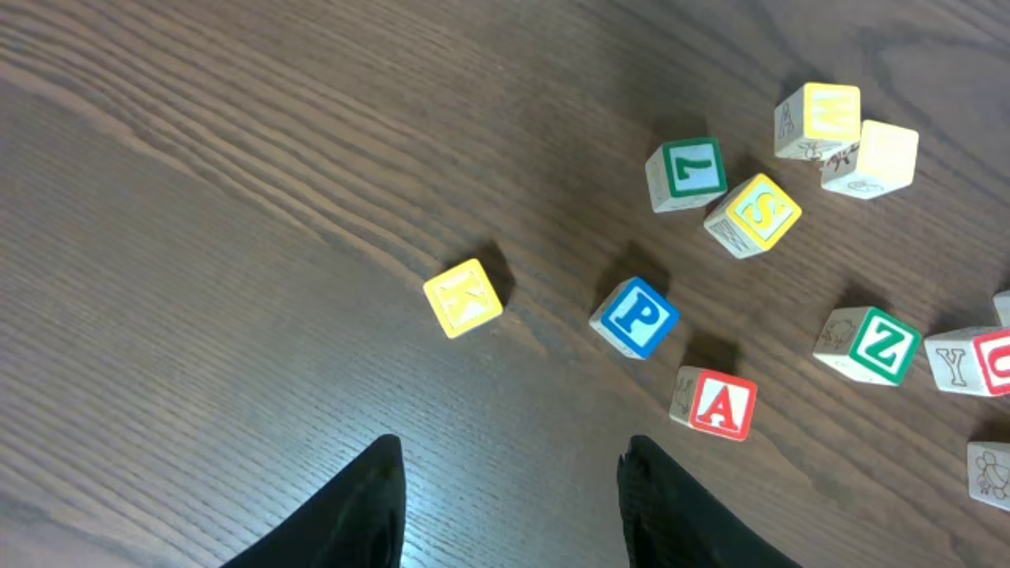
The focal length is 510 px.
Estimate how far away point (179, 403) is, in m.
0.270
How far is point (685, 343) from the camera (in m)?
0.280
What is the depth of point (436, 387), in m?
0.275
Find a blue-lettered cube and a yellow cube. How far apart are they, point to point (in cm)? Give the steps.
Blue-lettered cube: pixel (636, 317), depth ≈ 25.1 cm
Yellow cube: pixel (461, 294), depth ≈ 24.9 cm
Gap across the image ≈ 8.6 cm
Depth gap = 25.1 - 24.9 = 0.2 cm
Straight-line distance = √(gap across the image² + depth gap²) = √(8.6² + 0.2²) = 8.6 cm
